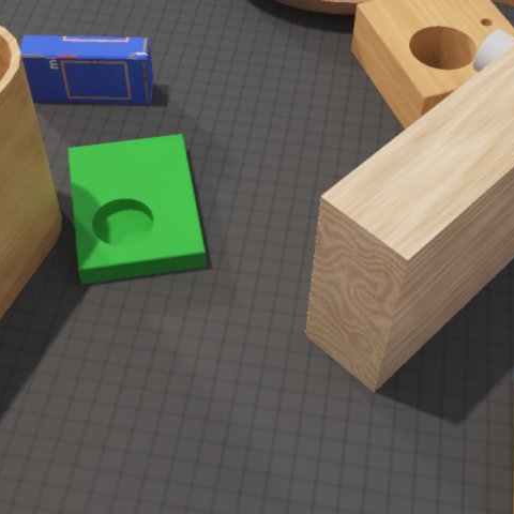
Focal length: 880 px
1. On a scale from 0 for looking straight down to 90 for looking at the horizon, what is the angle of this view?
approximately 37°
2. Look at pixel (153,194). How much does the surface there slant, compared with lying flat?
approximately 0°
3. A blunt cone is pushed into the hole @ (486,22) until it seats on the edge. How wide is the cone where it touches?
approximately 0.6 centimeters
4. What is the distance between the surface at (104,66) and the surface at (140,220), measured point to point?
approximately 7.9 centimeters
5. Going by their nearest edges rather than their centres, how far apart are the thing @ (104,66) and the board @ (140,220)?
approximately 3.1 centimeters
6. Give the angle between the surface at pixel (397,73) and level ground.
approximately 90°
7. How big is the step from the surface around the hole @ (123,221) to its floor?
approximately 0.7 centimeters
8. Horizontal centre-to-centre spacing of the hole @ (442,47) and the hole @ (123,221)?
approximately 16.7 centimeters
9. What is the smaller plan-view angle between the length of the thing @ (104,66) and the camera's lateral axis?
approximately 1°
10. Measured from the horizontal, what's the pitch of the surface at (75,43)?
approximately 0°
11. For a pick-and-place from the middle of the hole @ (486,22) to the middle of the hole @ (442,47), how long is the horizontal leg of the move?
approximately 2.9 centimeters
